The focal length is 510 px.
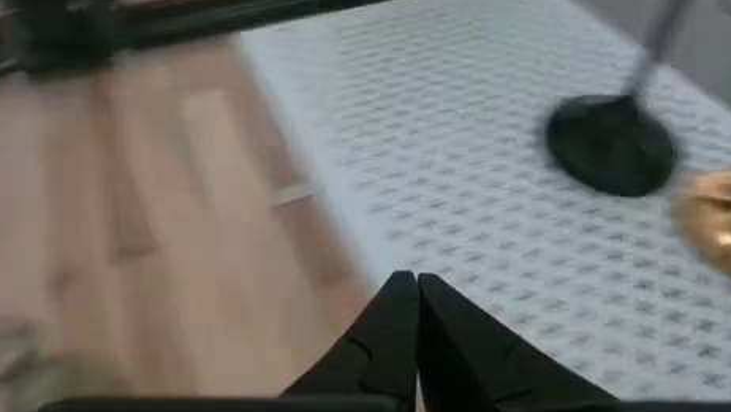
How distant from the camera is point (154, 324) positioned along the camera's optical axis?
36.3cm

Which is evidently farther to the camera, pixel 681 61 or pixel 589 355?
pixel 681 61

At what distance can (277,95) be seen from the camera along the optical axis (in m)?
0.286

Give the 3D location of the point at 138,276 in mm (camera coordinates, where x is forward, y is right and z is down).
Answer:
(389, -171, 53)

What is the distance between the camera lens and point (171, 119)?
0.511 meters

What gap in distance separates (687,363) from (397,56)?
218 mm

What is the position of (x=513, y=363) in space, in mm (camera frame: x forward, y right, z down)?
(65, 19, 20)

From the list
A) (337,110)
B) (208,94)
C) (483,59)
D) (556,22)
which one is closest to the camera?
(337,110)

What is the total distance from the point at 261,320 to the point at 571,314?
0.230 meters

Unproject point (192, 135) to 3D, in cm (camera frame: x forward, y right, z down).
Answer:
(49.5, -16.6, -6.7)

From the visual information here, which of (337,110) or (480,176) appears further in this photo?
(337,110)

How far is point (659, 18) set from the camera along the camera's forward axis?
239.3 centimetres

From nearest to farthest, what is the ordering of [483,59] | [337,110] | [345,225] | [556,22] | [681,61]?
[345,225] < [337,110] < [483,59] < [556,22] < [681,61]

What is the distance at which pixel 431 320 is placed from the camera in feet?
0.269

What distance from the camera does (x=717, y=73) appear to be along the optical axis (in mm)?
2097

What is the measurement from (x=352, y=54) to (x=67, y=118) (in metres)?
0.347

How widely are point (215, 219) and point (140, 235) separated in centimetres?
6.0

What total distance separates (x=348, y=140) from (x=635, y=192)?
0.139 m

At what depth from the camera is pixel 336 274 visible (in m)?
0.394

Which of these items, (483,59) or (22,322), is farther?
(22,322)

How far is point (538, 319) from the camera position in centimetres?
19.7

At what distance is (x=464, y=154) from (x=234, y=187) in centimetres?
25.4

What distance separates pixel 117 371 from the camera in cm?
34.0
